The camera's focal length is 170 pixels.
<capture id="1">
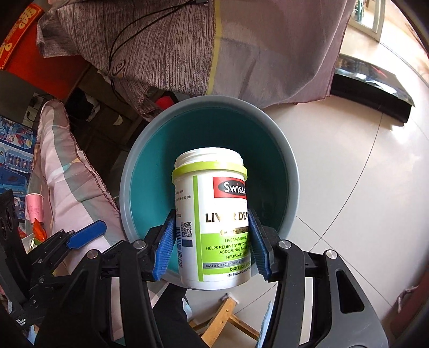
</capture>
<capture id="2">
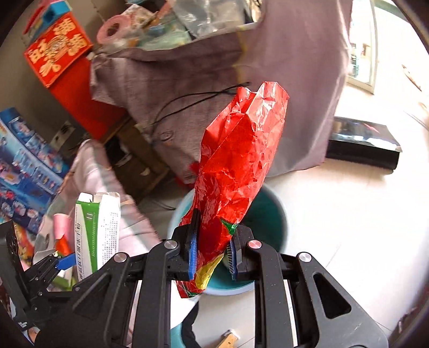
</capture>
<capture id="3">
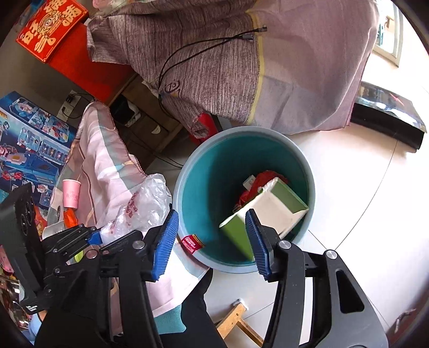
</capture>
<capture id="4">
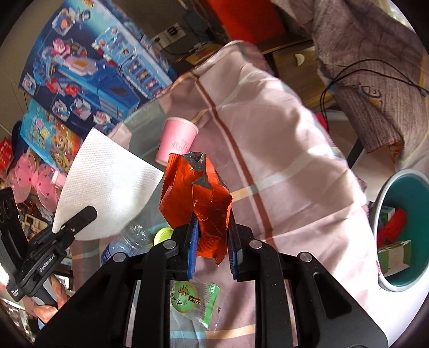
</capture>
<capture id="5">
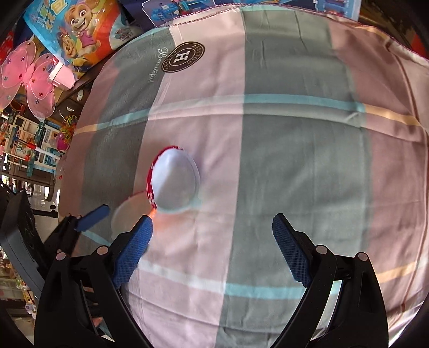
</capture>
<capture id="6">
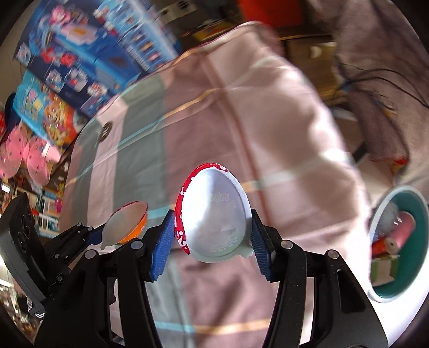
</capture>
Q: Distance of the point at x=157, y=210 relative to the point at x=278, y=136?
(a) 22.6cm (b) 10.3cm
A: a
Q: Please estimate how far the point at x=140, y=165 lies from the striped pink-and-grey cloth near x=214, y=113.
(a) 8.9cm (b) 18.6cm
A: b
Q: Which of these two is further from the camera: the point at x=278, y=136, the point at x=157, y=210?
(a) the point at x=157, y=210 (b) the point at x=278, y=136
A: a
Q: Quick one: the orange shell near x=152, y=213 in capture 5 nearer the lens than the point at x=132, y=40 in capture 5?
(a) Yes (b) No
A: a
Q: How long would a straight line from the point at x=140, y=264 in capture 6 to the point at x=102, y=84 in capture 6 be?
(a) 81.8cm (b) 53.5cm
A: b
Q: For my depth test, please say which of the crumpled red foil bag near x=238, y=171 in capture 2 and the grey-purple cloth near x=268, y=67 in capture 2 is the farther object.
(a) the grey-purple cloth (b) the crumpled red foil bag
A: a
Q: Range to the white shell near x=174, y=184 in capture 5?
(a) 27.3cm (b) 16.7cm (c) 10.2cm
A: b
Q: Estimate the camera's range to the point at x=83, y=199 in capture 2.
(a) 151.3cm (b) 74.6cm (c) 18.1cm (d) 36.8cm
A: c
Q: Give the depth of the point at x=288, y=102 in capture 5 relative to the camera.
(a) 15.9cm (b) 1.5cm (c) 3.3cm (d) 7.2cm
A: a
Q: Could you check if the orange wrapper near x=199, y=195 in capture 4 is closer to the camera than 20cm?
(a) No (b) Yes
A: b
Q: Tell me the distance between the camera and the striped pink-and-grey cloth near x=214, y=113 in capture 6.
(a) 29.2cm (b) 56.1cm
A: a
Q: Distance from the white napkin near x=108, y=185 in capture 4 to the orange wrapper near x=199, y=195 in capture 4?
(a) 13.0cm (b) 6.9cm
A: a
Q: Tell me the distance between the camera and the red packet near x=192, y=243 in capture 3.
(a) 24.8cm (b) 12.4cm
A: a
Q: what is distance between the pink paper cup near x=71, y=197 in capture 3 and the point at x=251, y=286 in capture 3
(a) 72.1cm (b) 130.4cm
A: a
